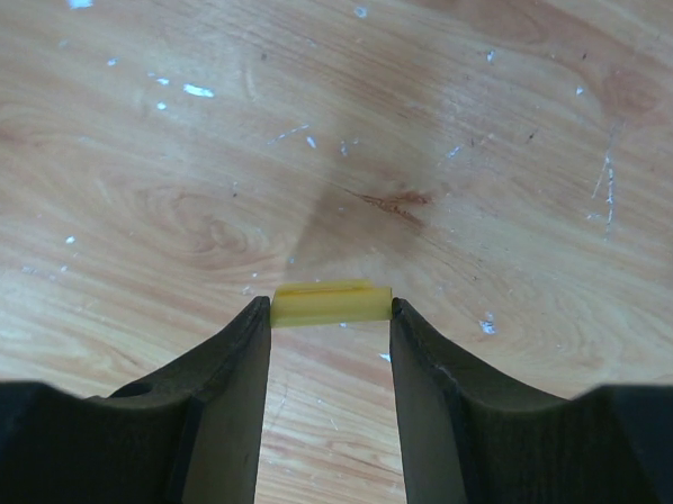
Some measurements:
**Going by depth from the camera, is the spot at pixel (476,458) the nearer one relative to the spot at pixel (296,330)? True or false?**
true

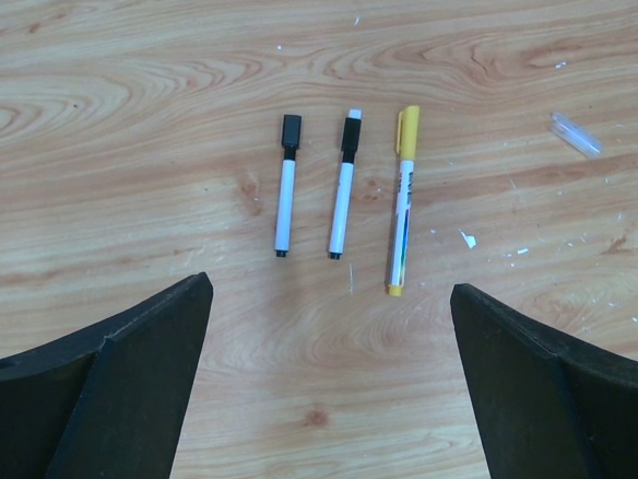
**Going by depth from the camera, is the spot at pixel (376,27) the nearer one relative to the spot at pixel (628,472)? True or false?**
false

